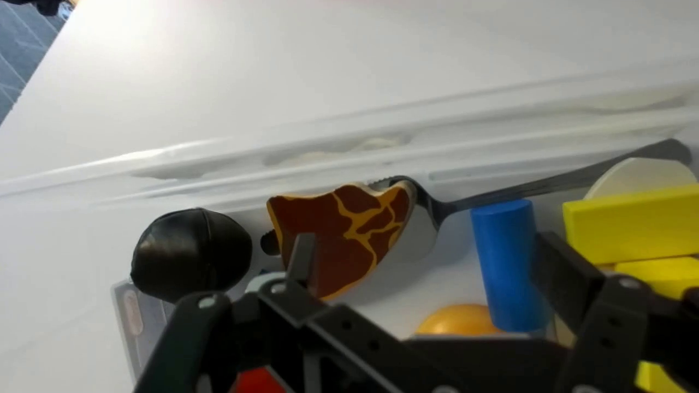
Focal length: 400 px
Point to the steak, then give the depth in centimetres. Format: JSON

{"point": [344, 234], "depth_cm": 21.3}

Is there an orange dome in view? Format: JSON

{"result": true}

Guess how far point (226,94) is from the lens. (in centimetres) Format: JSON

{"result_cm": 24.7}

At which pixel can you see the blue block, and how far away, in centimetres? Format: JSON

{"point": [508, 268], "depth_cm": 19.3}

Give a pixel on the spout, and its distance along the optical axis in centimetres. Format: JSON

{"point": null, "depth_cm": null}

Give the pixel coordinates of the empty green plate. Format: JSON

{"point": null}

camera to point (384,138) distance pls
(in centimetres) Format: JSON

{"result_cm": 22.9}

